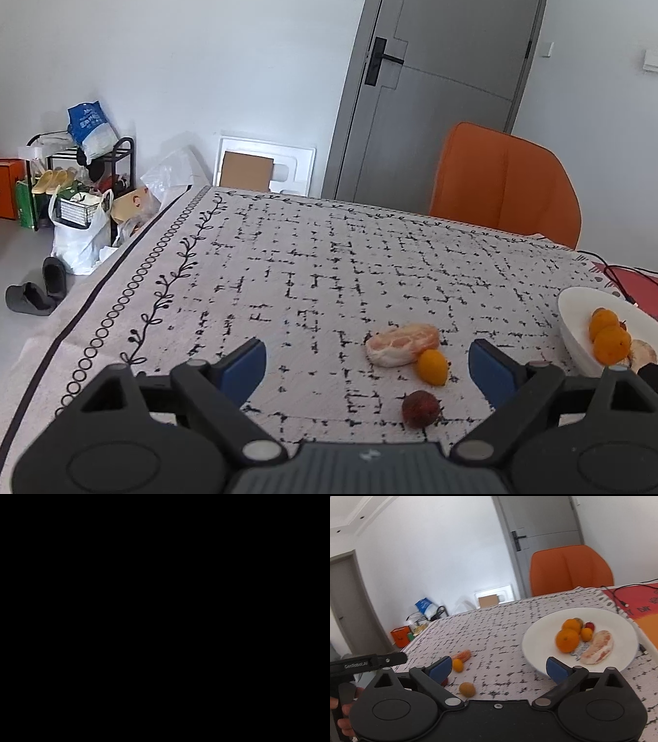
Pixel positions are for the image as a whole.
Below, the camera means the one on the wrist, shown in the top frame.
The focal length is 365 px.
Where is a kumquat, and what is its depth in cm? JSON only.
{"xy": [432, 367], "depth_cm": 25.6}
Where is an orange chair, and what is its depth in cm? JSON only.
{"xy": [506, 183], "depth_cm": 87.7}
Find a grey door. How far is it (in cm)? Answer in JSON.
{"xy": [446, 53], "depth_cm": 151.2}
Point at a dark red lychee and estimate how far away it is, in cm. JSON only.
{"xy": [420, 409], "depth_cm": 21.7}
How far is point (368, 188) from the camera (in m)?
1.787
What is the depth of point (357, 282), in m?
0.357
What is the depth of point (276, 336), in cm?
26.4
